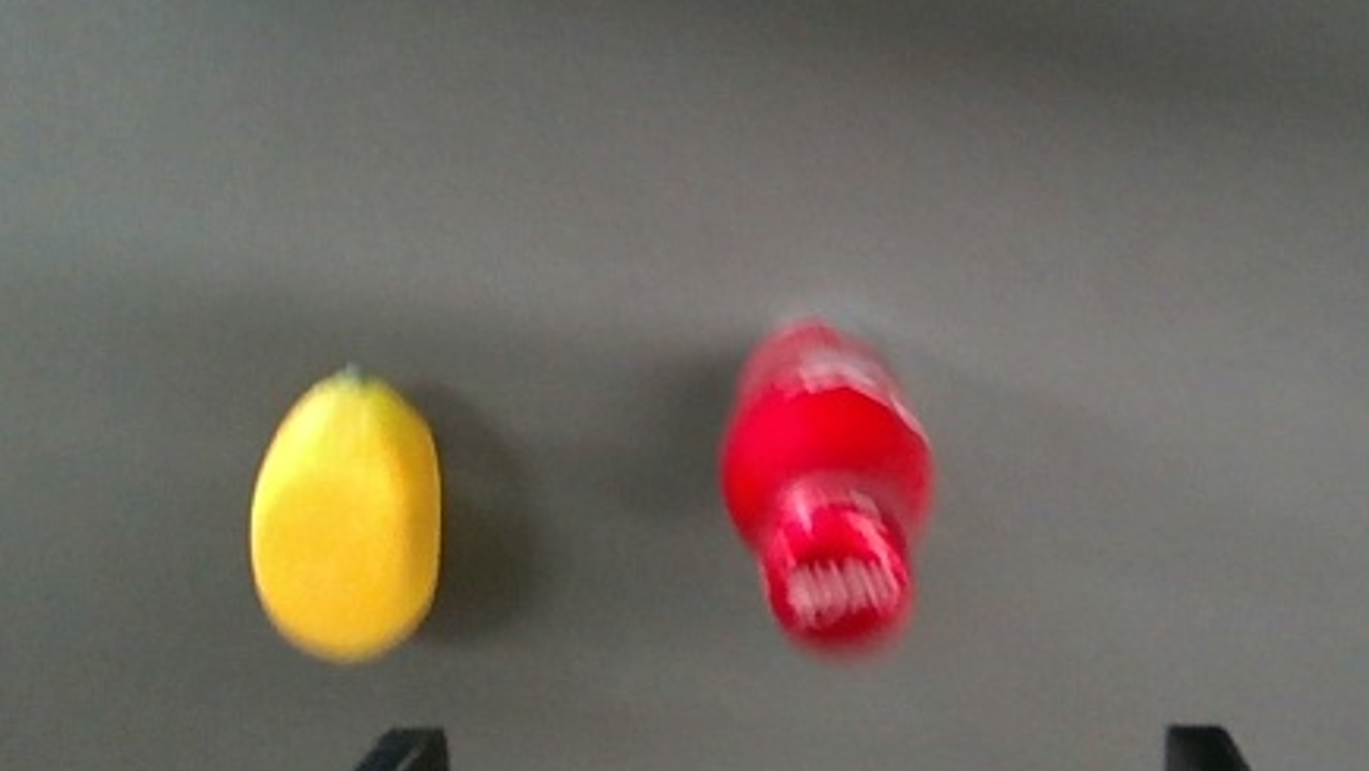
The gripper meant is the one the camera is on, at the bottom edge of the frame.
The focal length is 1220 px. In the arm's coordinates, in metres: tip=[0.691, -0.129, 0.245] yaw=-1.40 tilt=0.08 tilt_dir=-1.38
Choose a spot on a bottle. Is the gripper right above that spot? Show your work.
Bottle: at (826, 448)
Going straight down, the gripper lands at: (787, 576)
Error right in the picture ≈ 0.009 m
Error up in the picture ≈ 0.014 m
Picture right, in the arm's axes = (cos(yaw), sin(yaw)) = (cos(-1.40), sin(-1.40)) = (0.170, -0.985)
Picture up, in the arm's axes = (-sin(yaw), cos(yaw)) = (0.985, 0.170)
Move = error right × picture right + error up × picture up = 0.009 × (0.170, -0.985) + 0.014 × (0.985, 0.170) = (0.015, -0.006) m
Target = tip + move = (0.691, -0.129) + (0.015, -0.006) = (0.706, -0.135) m
Length of the move = √(0.015² + (-0.006)²) = 0.016 m
Lined up (within 0.02 m)? 0.016 < 0.02, so yes
